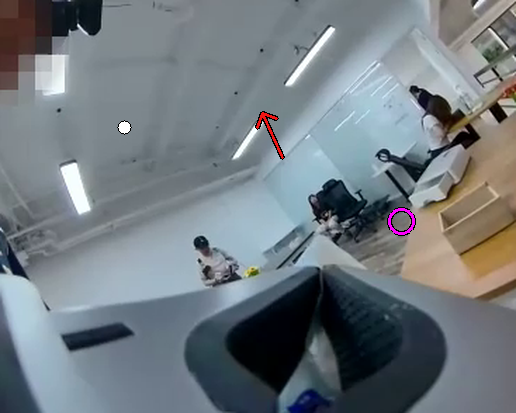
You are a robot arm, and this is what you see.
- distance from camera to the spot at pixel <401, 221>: 8.5 feet
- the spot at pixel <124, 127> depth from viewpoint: 10.9 feet
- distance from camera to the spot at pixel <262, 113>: 15.5 feet
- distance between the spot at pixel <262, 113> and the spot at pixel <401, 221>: 12.5 feet
